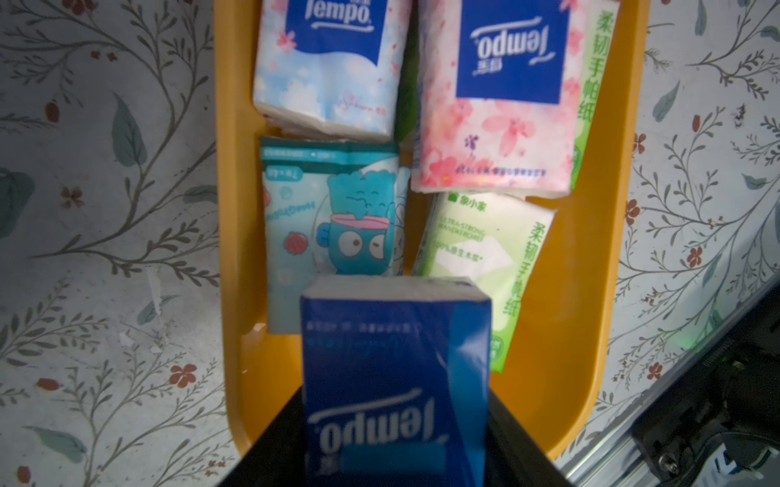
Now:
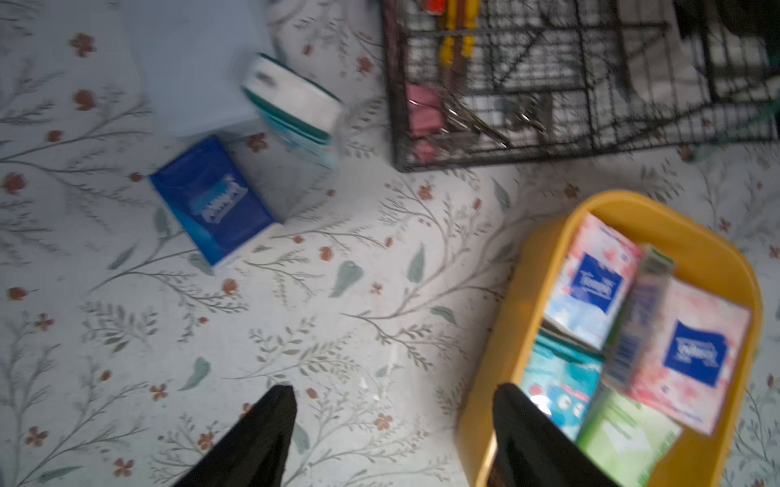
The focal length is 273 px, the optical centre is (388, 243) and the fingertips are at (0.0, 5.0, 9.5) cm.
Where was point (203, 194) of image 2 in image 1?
out of view
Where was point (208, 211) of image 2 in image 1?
out of view
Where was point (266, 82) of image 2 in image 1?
out of view
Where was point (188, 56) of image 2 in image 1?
out of view
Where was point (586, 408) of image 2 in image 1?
[391, 239]
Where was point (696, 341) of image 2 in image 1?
[508, 24]
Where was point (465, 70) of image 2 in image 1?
out of view
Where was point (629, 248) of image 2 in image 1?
out of view
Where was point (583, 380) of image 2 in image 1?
[369, 196]
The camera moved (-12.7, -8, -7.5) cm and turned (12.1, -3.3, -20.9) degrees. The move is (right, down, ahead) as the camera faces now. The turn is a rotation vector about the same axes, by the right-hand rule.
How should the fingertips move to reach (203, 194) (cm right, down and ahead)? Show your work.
Match in image 1: out of view, so can't triangulate
Depth ≈ 18.7 cm
Right of the camera ≈ -12.7 cm
Down from the camera ≈ -3.2 cm
From the fingertips = (right, down, depth) − fingertips = (-12.7, -3.2, 18.7) − (0.0, 5.0, 9.5) = (-12.7, -8.2, 9.2) cm
Would the fingertips close on that exact spot? no
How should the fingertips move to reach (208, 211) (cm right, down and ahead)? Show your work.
Match in image 1: out of view, so can't triangulate
Depth ≈ 18.7 cm
Right of the camera = (x − centre x) × depth / focal length = (208 − 388) × 18.7 / 273 = -12.3 cm
Down from the camera = (y − centre y) × depth / focal length = (211 − 243) × 18.7 / 273 = -2.2 cm
From the fingertips = (right, down, depth) − fingertips = (-12.3, -2.2, 18.7) − (0.0, 5.0, 9.5) = (-12.3, -7.2, 9.2) cm
Would the fingertips close on that exact spot? no
